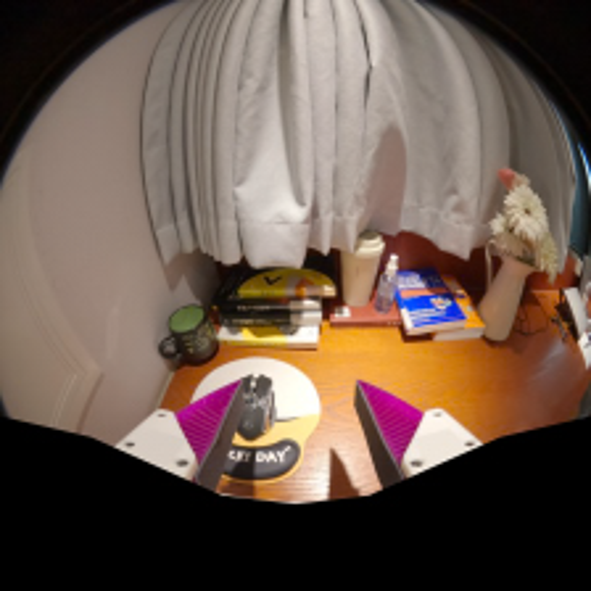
By my estimate, the surface at <273, 146> is 0.29 m from the camera.
By my estimate, the surface at <365, 296> is 0.50 m from the camera.
In terms of distance to the camera, between the surface at <431, 275> and the surface at <288, 423> the larger belongs to the surface at <431, 275>.
Measured in 3D, the distance from the surface at <365, 296> to the surface at <273, 146> is 0.36 m.
The distance from the surface at <426, 333> to the surface at <275, 170> is 0.45 m.
Relative to the camera, the surface at <312, 175> sits at a depth of 0.29 m.
The surface at <426, 333> appears at a camera distance of 0.46 m.
The surface at <275, 170> appears at a camera distance of 0.30 m.
